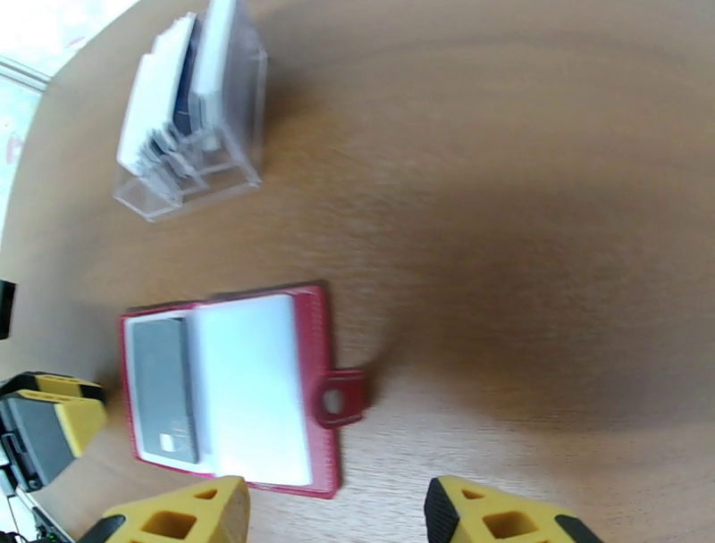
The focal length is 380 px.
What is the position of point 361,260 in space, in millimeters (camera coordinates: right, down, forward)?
(4, -16, 178)

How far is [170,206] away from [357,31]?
0.544 ft

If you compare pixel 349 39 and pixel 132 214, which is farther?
pixel 132 214

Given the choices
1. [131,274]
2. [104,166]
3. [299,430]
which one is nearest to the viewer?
[299,430]

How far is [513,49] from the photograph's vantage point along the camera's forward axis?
0.158m

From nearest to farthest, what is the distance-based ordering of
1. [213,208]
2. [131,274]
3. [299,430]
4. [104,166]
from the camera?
1. [299,430]
2. [213,208]
3. [131,274]
4. [104,166]

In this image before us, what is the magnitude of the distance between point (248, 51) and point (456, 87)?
0.387ft

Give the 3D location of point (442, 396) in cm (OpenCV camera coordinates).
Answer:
(4.0, 4.5, 16.0)

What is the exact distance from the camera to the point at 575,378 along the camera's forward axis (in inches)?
5.56

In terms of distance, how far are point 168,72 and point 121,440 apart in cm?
25.5

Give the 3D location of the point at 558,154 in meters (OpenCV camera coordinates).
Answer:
(0.098, -0.067, 0.150)

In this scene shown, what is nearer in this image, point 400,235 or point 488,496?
point 488,496

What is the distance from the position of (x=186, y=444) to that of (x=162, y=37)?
24.2cm

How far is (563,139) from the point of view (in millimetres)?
149

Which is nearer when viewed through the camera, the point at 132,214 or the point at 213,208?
the point at 213,208

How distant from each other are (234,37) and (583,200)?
0.598 ft

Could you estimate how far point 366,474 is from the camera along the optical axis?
168 mm

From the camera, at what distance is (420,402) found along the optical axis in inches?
6.44

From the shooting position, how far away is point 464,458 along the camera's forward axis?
15.4cm

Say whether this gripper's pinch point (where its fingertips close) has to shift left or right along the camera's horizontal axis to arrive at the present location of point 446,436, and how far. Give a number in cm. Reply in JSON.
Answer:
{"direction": "right", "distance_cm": 4.0}

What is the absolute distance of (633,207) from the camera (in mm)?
136

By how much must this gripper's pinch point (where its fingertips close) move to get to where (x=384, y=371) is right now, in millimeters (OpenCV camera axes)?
(12, -14, 80)

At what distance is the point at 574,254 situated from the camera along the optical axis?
146 mm

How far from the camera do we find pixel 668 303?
0.127 meters

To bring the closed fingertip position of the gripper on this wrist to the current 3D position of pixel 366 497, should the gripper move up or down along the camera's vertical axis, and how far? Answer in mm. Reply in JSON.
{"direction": "down", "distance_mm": 51}

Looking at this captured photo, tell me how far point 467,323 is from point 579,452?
0.083 metres

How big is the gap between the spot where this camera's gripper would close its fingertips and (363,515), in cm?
9.9
